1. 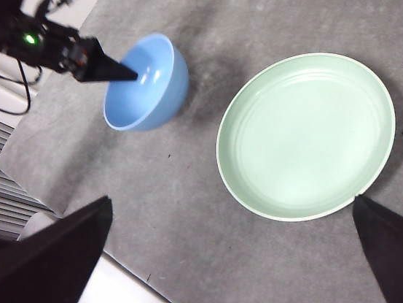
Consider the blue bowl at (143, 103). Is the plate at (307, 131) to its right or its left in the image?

Right.

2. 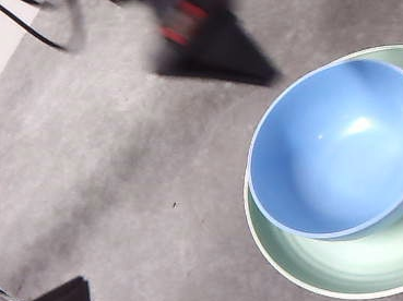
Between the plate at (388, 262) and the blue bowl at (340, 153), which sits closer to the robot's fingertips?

The plate.

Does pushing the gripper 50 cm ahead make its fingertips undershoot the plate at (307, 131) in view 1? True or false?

False.

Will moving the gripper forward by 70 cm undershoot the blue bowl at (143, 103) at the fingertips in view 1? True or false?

False.

